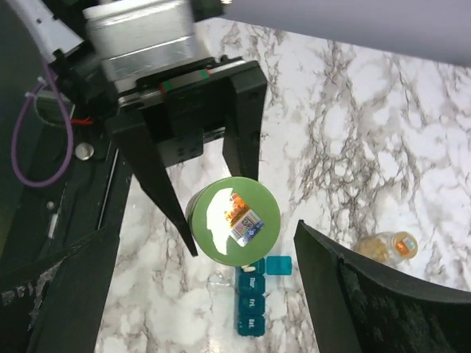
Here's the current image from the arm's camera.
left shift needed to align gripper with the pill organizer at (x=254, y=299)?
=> No.
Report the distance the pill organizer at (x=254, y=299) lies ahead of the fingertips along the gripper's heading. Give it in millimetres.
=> 94
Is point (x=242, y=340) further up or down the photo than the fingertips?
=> Down.
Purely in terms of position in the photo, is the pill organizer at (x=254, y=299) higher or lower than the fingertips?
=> Lower.
